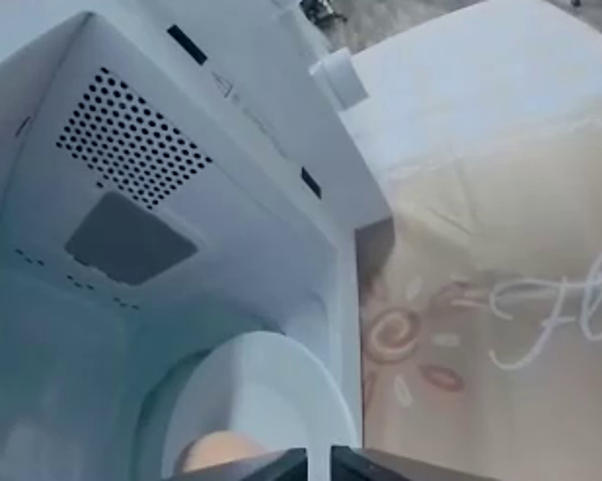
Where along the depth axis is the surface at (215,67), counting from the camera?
about 5.4 inches
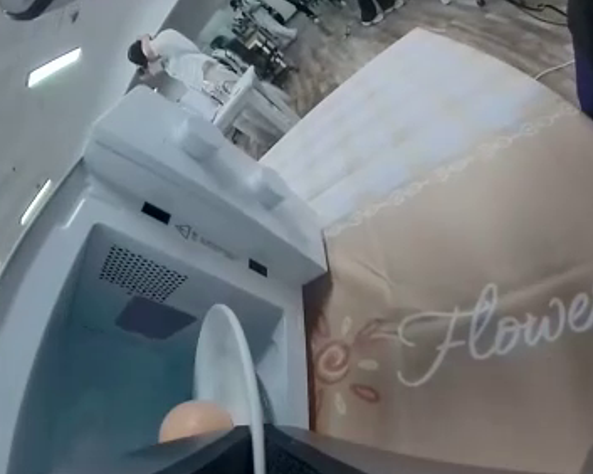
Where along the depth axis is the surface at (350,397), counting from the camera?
about 7.1 inches
